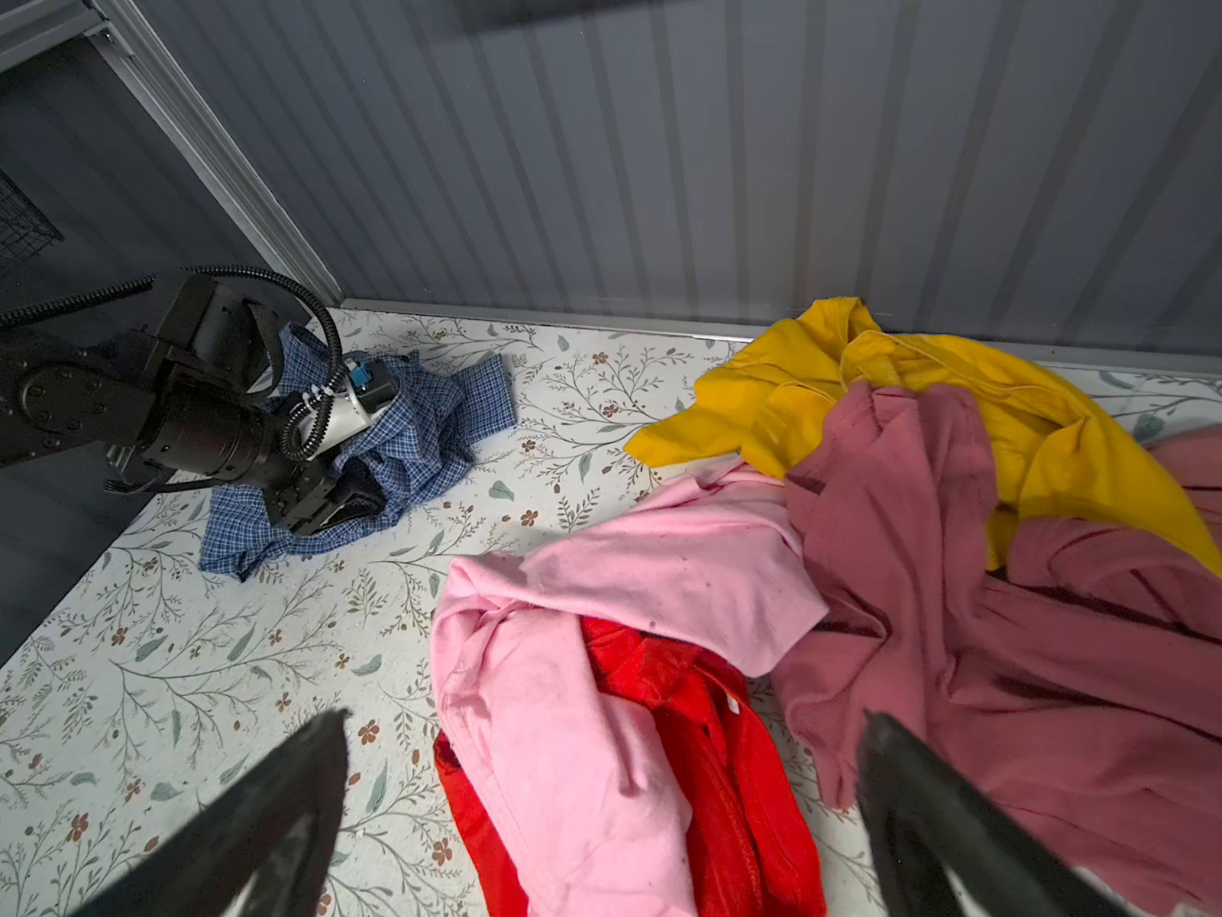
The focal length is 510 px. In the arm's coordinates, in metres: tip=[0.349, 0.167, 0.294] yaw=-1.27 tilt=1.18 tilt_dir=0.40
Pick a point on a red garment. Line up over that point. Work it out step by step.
Red garment: pixel (749, 842)
Spot straight below the gripper: (708, 854)
Gap right in the picture ≈ 0.023 m
Gap up in the picture ≈ 0.004 m
Picture right, in the arm's axes = (cos(yaw), sin(yaw)) = (cos(-1.27), sin(-1.27)) = (0.296, -0.955)
Picture up, in the arm's axes = (-sin(yaw), cos(yaw)) = (0.955, 0.296)
Move = gap right × picture right + gap up × picture up = 0.023 × (0.296, -0.955) + 0.004 × (0.955, 0.296) = (0.011, -0.021) m
Target = tip + move = (0.349, 0.167) + (0.011, -0.021) = (0.360, 0.146) m
Length of the move = √(0.011² + (-0.021)²) = 0.024 m
Already lined up (within 0.02 m)? 0.024 ≥ 0.02, so no
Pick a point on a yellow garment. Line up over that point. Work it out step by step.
Yellow garment: pixel (1075, 466)
Spot straight below the gripper: (708, 854)
Gap right in the picture ≈ 0.250 m
Gap up in the picture ≈ 0.167 m
Picture right, in the arm's axes = (cos(yaw), sin(yaw)) = (cos(-1.27), sin(-1.27)) = (0.296, -0.955)
Picture up, in the arm's axes = (-sin(yaw), cos(yaw)) = (0.955, 0.296)
Move = gap right × picture right + gap up × picture up = 0.250 × (0.296, -0.955) + 0.167 × (0.955, 0.296) = (0.233, -0.189) m
Target = tip + move = (0.349, 0.167) + (0.233, -0.189) = (0.582, -0.022) m
Length of the move = √(0.233² + (-0.189)²) = 0.300 m
Already lined up (within 0.02 m)? 0.300 ≥ 0.02, so no
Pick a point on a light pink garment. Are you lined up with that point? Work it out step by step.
Light pink garment: pixel (688, 571)
Spot straight below the gripper: (708, 854)
Gap right in the picture ≈ 0.011 m (measured in the arm's xy plane; from this camera angle, the point appears left of the landing spot)
Gap up in the picture ≈ 0.125 m
Picture right, in the arm's axes = (cos(yaw), sin(yaw)) = (cos(-1.27), sin(-1.27)) = (0.296, -0.955)
Picture up, in the arm's axes = (-sin(yaw), cos(yaw)) = (0.955, 0.296)
Move = gap right × picture right + gap up × picture up = 0.011 × (0.296, -0.955) + 0.125 × (0.955, 0.296) = (0.123, 0.026) m
Target = tip + move = (0.349, 0.167) + (0.123, 0.026) = (0.472, 0.193) m
Length of the move = √(0.123² + 0.026²) = 0.126 m
Lined up (within 0.02 m)? 0.126 ≥ 0.02, so no
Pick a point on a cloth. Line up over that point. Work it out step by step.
Cloth: pixel (413, 450)
Spot straight below the gripper: (708, 854)
Gap right in the picture ≈ -0.223 m
Gap up in the picture ≈ 0.280 m
Picture right, in the arm's axes = (cos(yaw), sin(yaw)) = (cos(-1.27), sin(-1.27)) = (0.296, -0.955)
Picture up, in the arm's axes = (-sin(yaw), cos(yaw)) = (0.955, 0.296)
Move = gap right × picture right + gap up × picture up = -0.223 × (0.296, -0.955) + 0.280 × (0.955, 0.296) = (0.201, 0.296) m
Target = tip + move = (0.349, 0.167) + (0.201, 0.296) = (0.550, 0.463) m
Length of the move = √(0.201² + 0.296²) = 0.358 m
Already lined up (within 0.02 m)? 0.358 ≥ 0.02, so no
